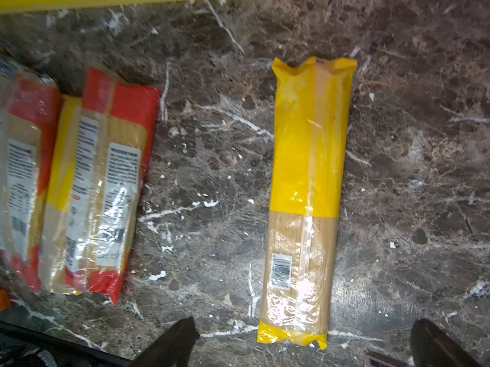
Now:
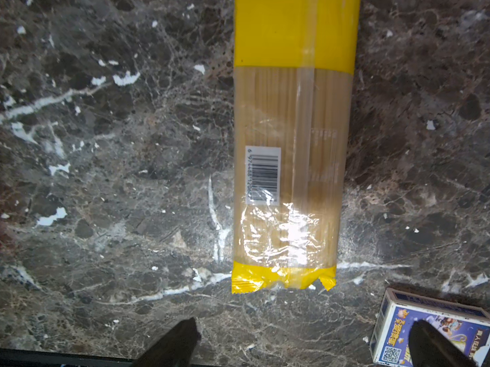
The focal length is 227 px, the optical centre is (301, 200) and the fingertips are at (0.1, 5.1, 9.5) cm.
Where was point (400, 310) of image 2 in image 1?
out of view
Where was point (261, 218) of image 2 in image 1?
[278, 296]
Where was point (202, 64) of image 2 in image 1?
[252, 199]
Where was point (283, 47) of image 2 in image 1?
[295, 204]
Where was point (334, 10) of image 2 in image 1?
[324, 187]
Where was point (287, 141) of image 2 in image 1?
[295, 253]
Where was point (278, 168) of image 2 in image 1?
[289, 268]
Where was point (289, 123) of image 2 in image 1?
[297, 243]
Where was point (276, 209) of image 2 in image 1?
[288, 292]
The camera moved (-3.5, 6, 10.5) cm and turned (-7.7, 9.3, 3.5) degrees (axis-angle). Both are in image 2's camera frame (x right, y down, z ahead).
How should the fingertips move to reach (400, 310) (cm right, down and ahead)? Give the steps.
Same point in image 1: out of view, so can't triangulate
Estimated depth ≈ 18.7 cm
Right of the camera ≈ 8.2 cm
Down from the camera ≈ 8.5 cm
Offset = (right, down, depth) − fingertips = (8.2, 8.5, 18.7) − (0.1, 5.1, 9.5) = (8.1, 3.4, 9.2) cm
Would closing now pinch that exact spot? no
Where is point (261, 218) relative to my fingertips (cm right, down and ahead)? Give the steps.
Same point in image 1: (278, 296)
Lens distortion: small, but non-square pixels can throw off triangulation
Estimated depth ≈ 16.4 cm
Right of the camera = (x − centre x) × depth / focal length = (261 − 301) × 16.4 / 227 = -2.9 cm
Down from the camera = (y − centre y) × depth / focal length = (218 − 200) × 16.4 / 227 = 1.3 cm
Offset = (right, down, depth) − fingertips = (-2.9, 1.3, 16.4) − (0.1, 5.1, 9.5) = (-3.0, -3.8, 6.9) cm
Would closing now pinch that exact spot? no
